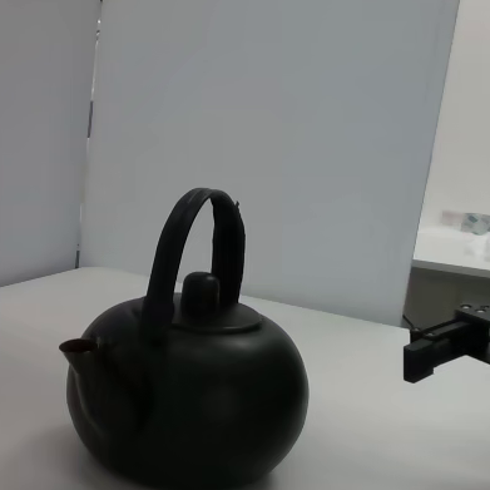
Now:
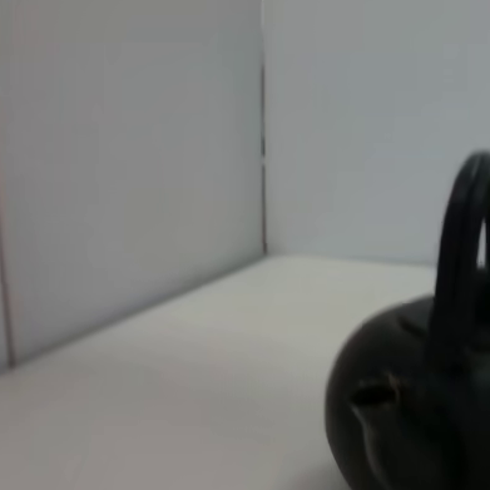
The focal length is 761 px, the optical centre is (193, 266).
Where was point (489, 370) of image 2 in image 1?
[180, 344]
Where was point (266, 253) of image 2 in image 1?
[77, 265]
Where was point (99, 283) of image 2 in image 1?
out of view
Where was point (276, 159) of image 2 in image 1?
[94, 180]
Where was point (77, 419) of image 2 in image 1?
out of view
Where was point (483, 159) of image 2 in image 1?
[199, 193]
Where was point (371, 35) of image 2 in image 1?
[184, 84]
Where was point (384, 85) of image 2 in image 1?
[191, 129]
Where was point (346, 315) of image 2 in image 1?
hidden
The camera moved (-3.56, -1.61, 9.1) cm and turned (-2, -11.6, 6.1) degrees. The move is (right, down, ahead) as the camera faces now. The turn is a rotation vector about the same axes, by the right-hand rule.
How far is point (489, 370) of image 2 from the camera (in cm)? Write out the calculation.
Match in image 1: (180, 344)
Lens distortion: small
Without the rotation = (180, 344) rotated by (2, 11.6, -6.1) degrees = (342, 311)
Shift in x = 342 − 489 = -147 px
Pixels from centre = 342 − 193 = 149 px
Depth = (focal length × move right − pixels from centre × move ahead) / shift = (761 × (-3.56) − 149 × 9.1) / (-147) = (-2709.16 − 1355.9) / (-147) = -4065.06 / (-147) = 27.7 cm
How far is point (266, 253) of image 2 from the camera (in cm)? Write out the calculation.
Match in image 1: (77, 265)
Lens distortion: small
Without the rotation = (77, 265) rotated by (2, 11.6, -6.1) degrees = (231, 243)
Shift in x = 231 − 266 = -35 px
Pixels from centre = 231 − 193 = 38 px
Depth = (focal length × move right − pixels from centre × move ahead) / shift = (761 × (-3.56) − 38 × 9.1) / (-35) = (-2709.16 − 345.8) / (-35) = -3054.96 / (-35) = 87.3 cm
